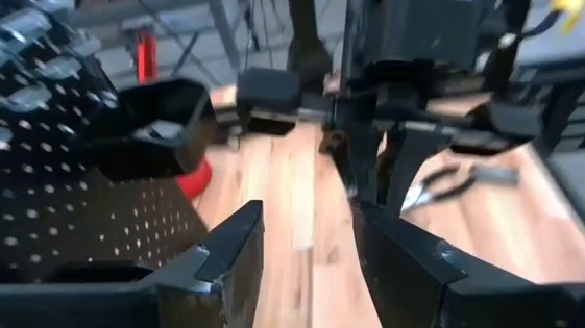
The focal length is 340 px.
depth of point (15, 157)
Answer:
Roughly 0.228 metres from the viewpoint.
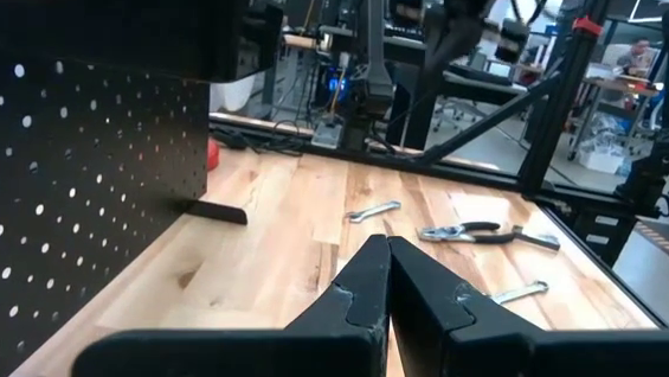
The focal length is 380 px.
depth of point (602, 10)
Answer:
Roughly 0.649 metres from the viewpoint.
